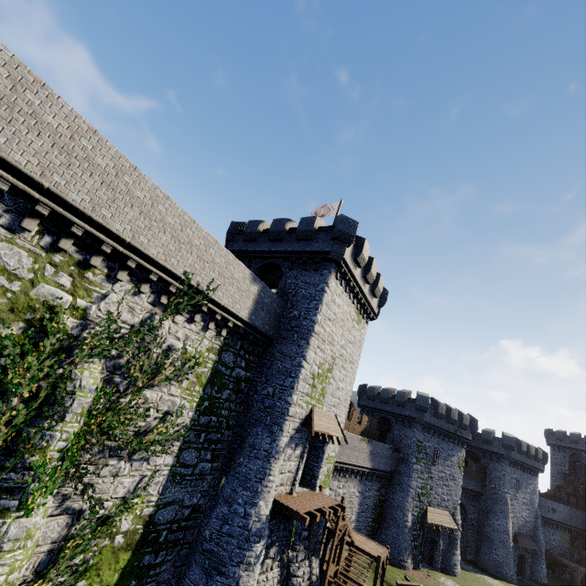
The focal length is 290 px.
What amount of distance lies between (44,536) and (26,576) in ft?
3.63

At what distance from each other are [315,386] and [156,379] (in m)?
9.96

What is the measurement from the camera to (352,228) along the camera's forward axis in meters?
19.6

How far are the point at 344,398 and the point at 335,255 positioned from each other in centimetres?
1159

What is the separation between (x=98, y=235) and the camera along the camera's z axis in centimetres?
983

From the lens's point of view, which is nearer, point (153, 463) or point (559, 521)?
point (153, 463)

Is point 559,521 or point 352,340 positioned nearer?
point 352,340

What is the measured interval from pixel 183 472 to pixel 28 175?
533 inches

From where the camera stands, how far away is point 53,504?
9.77 meters

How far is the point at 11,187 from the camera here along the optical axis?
8164 mm

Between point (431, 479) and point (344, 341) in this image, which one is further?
point (431, 479)

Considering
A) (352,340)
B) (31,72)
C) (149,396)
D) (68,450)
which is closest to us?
(31,72)

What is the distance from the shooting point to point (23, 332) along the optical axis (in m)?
8.75

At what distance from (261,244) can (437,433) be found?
3166cm

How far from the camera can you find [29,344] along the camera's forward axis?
8.90 m

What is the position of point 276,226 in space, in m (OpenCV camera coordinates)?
(-1.21, -5.02, 22.14)

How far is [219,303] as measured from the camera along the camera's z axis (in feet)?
47.6

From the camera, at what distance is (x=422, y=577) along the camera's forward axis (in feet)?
95.3

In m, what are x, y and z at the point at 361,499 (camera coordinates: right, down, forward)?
(6.92, 20.95, 29.73)

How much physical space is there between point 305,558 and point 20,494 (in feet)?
56.8

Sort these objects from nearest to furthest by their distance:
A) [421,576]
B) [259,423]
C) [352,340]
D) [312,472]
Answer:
[259,423] → [312,472] → [352,340] → [421,576]

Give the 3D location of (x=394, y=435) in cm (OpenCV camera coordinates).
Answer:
(1253, 1763, 3628)

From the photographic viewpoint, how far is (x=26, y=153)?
8094 millimetres
